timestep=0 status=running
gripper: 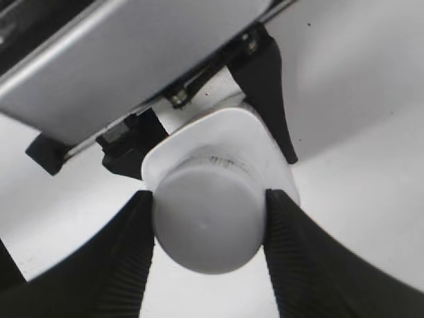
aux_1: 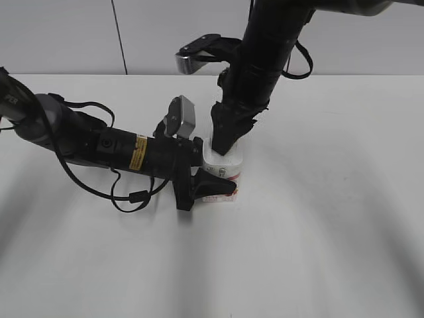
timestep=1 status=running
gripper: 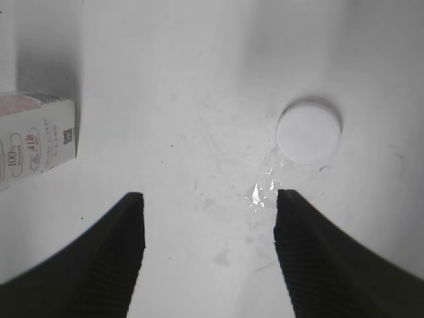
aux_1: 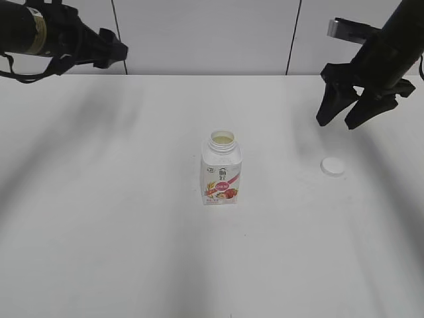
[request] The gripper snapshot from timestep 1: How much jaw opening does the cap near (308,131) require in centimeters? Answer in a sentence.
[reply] A gripper closing on the cap near (308,131) needs an opening of about 4.0 cm.
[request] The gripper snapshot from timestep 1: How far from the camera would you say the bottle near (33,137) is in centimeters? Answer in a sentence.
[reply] The camera's distance to the bottle near (33,137) comes out to 22.0 cm.
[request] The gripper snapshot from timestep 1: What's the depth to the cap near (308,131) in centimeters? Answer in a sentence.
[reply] The distance from the camera to the cap near (308,131) is 20.9 cm.
